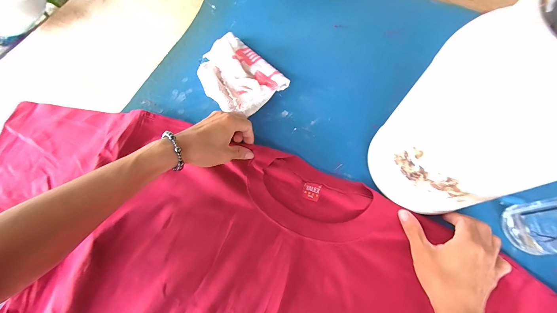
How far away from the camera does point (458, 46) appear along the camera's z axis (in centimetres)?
22.3

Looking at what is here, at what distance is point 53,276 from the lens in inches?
12.40

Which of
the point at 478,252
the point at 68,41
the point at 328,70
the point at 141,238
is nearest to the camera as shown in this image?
the point at 478,252

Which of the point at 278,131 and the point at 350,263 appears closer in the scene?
the point at 350,263

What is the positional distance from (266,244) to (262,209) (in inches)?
1.93

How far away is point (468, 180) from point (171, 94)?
1.492 feet

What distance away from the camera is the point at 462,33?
0.219 m

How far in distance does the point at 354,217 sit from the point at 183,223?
244 mm

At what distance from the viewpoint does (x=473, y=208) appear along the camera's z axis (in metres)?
0.378

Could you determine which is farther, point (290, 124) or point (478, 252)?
point (290, 124)

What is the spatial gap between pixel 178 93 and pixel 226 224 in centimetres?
25.3

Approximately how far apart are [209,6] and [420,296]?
2.039 ft

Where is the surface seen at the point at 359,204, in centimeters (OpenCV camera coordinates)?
(11.6, 6.8, 34.6)

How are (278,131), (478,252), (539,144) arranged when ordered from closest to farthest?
(539,144) → (478,252) → (278,131)

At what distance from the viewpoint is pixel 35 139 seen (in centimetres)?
39.4

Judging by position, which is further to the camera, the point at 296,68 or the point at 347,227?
the point at 296,68

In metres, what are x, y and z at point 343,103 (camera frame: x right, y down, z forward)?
(0.115, -0.094, 0.426)

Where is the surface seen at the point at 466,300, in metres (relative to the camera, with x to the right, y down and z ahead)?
(0.200, 0.153, 0.256)

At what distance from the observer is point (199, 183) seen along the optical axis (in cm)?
37.1

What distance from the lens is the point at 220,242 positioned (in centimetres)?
33.5

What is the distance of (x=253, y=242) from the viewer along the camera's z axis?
0.337m

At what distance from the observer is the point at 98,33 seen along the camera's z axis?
54.4 centimetres

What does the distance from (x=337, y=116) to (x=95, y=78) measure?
62.3 centimetres
